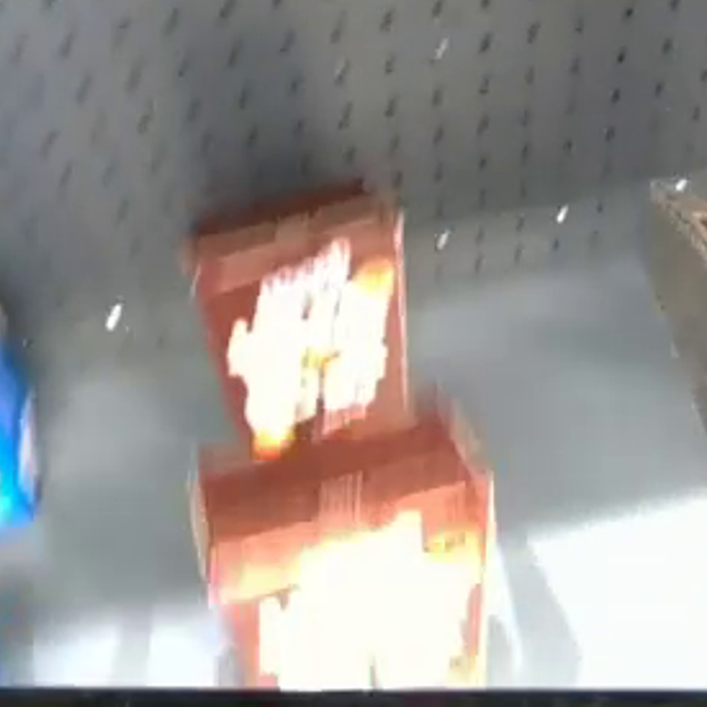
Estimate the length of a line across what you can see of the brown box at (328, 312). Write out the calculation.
Physical span ≈ 10.6 cm
Opposite edges: (213, 347), (405, 290)
Apparent span = √((405 - 213)² + (347 - 290)²) = 200 px
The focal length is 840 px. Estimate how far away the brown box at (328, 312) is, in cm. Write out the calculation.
Depth = focal length × physical span / apparent span = 840 × 10.6 / 200 = 44.5 cm
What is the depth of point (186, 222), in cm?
47.9
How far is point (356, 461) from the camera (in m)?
0.292
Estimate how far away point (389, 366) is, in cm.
45.6
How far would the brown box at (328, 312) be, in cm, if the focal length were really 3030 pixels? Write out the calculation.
Depth = focal length × physical span / apparent span = 3030 × 10.6 / 200 = 160.6 cm
